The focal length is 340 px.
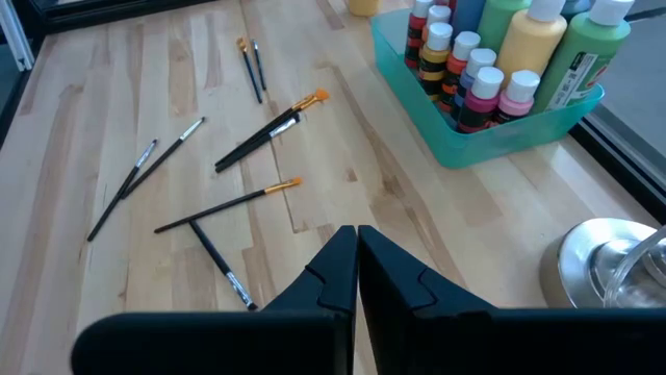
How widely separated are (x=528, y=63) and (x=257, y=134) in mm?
318

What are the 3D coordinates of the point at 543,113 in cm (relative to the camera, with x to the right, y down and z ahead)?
(22.2, -7.6, 34.8)

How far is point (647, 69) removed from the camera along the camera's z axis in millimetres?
1741

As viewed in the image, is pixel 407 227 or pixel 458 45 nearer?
pixel 407 227

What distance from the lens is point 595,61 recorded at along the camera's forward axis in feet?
1.038

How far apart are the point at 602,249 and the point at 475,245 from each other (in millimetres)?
102

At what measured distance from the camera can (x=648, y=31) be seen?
6.313ft

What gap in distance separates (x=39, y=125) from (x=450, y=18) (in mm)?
590

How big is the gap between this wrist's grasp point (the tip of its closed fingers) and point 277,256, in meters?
0.249

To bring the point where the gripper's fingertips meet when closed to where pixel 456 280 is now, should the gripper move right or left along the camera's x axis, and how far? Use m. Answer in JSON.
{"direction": "right", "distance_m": 0.109}

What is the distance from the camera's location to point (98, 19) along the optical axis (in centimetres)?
64.6

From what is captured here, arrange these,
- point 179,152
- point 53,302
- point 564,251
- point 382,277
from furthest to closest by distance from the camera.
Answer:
point 179,152, point 53,302, point 564,251, point 382,277

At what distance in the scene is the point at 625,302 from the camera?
253mm

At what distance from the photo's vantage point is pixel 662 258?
0.250m

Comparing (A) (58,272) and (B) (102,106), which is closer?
(A) (58,272)

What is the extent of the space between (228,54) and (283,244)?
36.9 centimetres

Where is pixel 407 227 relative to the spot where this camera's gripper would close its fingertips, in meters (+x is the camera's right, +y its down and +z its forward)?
(0.070, 0.024, 0.244)

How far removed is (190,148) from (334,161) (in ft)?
0.624

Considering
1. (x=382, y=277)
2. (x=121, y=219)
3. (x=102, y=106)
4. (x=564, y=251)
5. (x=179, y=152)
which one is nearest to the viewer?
(x=382, y=277)

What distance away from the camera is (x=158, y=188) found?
405 millimetres

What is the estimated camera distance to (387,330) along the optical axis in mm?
75

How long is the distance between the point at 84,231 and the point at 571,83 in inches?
21.45

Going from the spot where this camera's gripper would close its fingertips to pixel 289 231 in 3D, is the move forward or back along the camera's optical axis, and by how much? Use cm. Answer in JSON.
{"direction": "forward", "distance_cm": 25.0}

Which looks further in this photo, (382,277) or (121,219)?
(121,219)

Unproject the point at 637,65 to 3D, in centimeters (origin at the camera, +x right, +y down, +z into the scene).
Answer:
(162.4, -63.9, 176.3)

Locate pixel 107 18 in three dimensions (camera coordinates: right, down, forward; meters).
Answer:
(-0.432, -0.327, 0.649)

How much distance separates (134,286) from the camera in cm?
33.4
